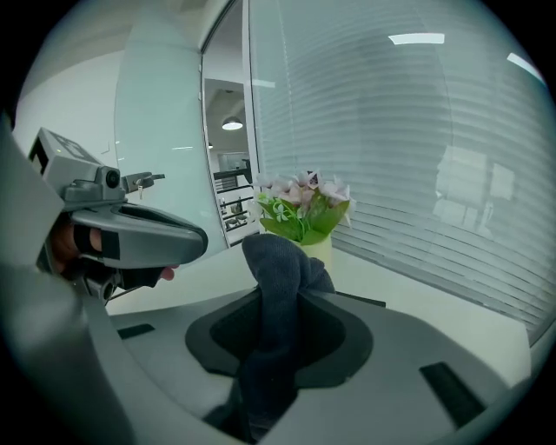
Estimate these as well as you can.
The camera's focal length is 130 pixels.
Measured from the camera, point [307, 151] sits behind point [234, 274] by 4.8 cm.
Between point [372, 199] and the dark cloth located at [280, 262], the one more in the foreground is the dark cloth located at [280, 262].
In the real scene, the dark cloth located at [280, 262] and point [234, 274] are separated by 21.7 cm, point to point.
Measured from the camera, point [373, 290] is 19.5 cm away.
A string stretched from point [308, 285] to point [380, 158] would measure 26.8 cm.
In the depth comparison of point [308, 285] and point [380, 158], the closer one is point [308, 285].
